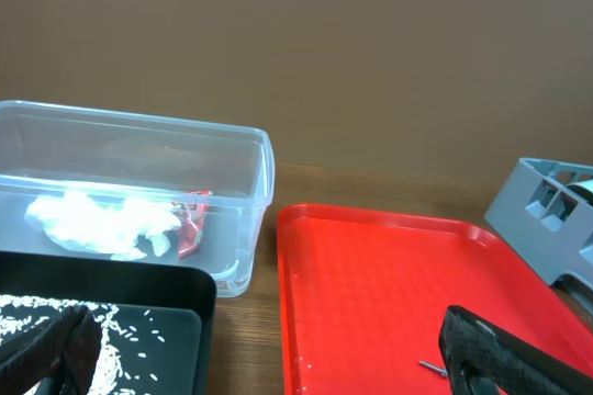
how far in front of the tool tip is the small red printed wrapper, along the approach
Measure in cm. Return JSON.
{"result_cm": 18.4}
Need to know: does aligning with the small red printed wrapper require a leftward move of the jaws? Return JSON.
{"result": true}
